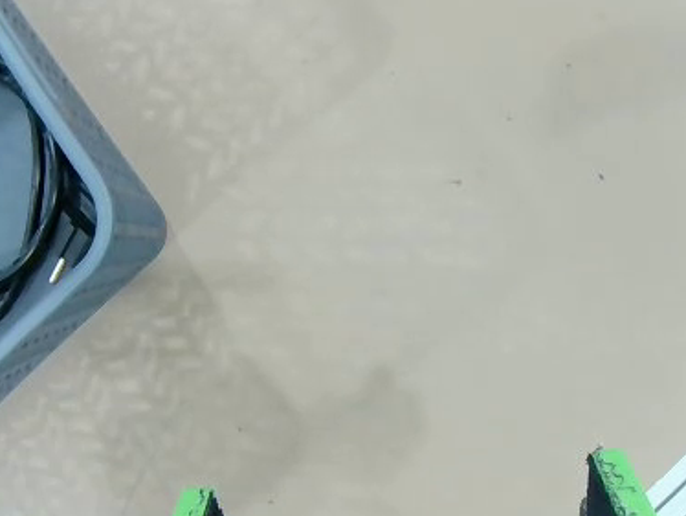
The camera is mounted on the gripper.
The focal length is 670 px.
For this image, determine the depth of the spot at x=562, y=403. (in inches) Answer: 13.2 in.
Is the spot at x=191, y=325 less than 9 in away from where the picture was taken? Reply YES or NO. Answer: NO.
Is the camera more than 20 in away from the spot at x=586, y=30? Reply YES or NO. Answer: NO.
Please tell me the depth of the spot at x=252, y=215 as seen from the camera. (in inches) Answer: 12.9 in.
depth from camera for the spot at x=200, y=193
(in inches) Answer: 12.9 in.
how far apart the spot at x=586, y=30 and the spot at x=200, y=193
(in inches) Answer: 8.8 in.
